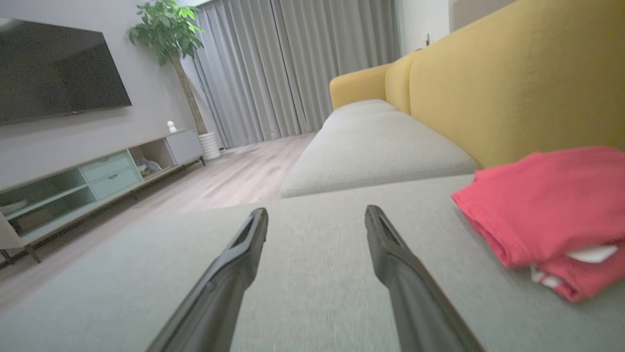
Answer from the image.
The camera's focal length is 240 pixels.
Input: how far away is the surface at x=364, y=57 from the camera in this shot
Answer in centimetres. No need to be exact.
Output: 326 centimetres
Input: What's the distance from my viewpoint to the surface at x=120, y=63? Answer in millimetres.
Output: 2444 millimetres
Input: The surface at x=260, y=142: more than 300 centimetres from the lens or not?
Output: yes
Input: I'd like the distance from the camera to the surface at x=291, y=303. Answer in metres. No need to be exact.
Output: 0.24 metres
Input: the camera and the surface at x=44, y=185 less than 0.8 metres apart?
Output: no
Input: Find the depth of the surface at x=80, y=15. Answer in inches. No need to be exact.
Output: 82 inches
